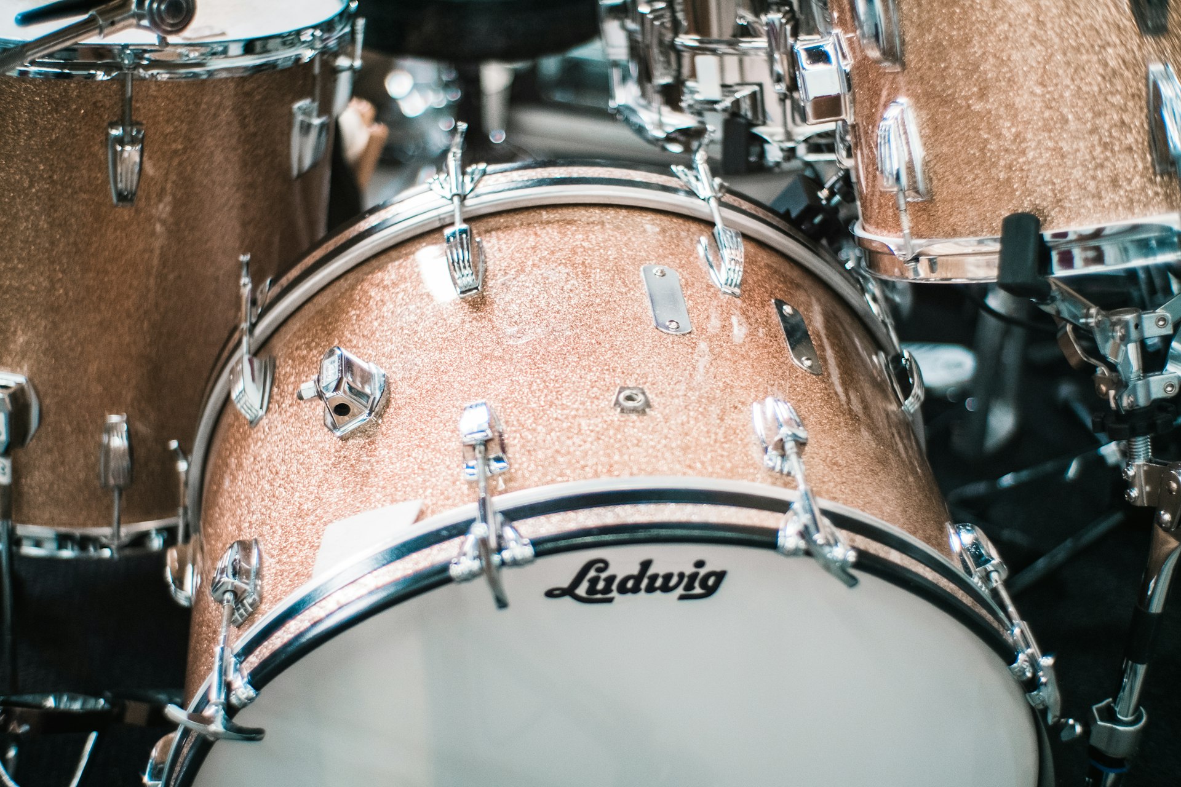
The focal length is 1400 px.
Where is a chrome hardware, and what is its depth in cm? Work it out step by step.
Location: (486, 524)
Opposite edges: (478, 401), (497, 607)
Size in the image = √((497 - 478)² + (607 - 401)²) = 207 px
Actual size ≈ 12.5 cm
Distance from the camera = focal length · actual size / size in the image = 1400 · 12.5 / 207 = 84.5 cm
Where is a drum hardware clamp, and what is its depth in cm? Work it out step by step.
Location: (1018, 630)
Opposite edges: (961, 524), (1070, 739)
Size in the image = √((1070 - 961)² + (739 - 524)²) = 241 px
Actual size ≈ 16.5 cm
Distance from the camera = focal length · actual size / size in the image = 1400 · 16.5 / 241 = 95.9 cm
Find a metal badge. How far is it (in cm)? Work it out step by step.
Location: (797, 337)
Opposite edges: (779, 299), (814, 373)
Size in the image = √((814 - 779)² + (373 - 299)²) = 82 px
Actual size ≈ 5.9 cm
Distance from the camera = focal length · actual size / size in the image = 1400 · 5.9 / 82 = 100.7 cm
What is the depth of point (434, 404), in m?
0.933
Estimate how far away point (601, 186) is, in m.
1.042
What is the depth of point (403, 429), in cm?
93.3
